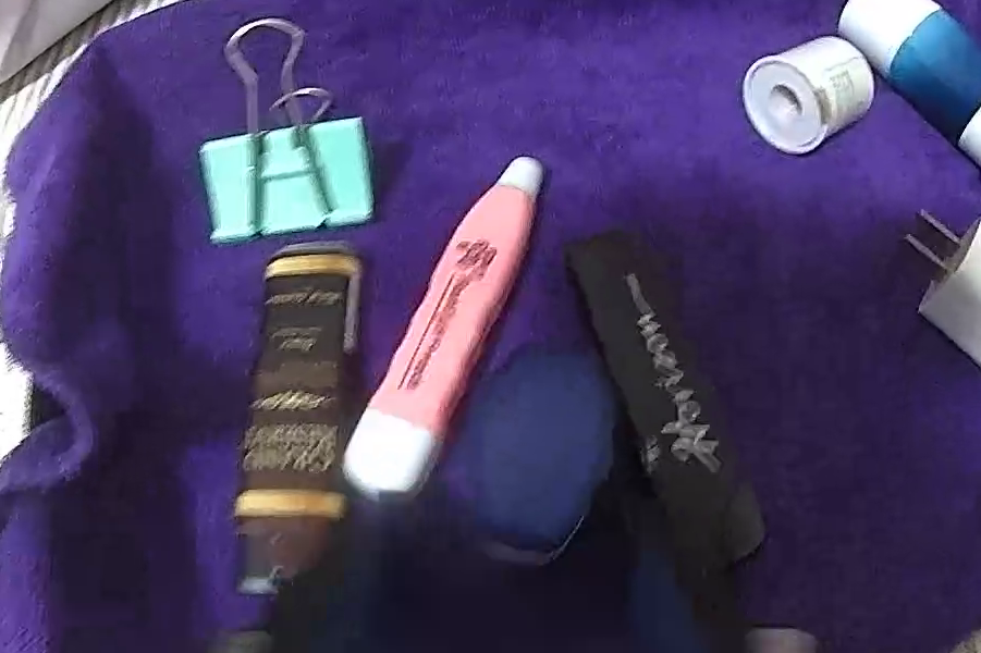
<question>how far is the teal binder clip from the camera along each axis (x right, y down, z forward)? give three numbers in centimeters.</question>
<answer>-5.1, -4.3, 15.6</answer>
<question>Provide the 3D position vector of the brown lighter in the camera's frame, axes x right, y down, z forward, in centimeters.</question>
<answer>-4.2, 2.9, 12.3</answer>
<question>What is the 3D position of the pink tube relative to the camera, given as x, y, z in centimeters with axes x right, y down, z forward?</question>
<answer>-2.2, 1.9, 12.7</answer>
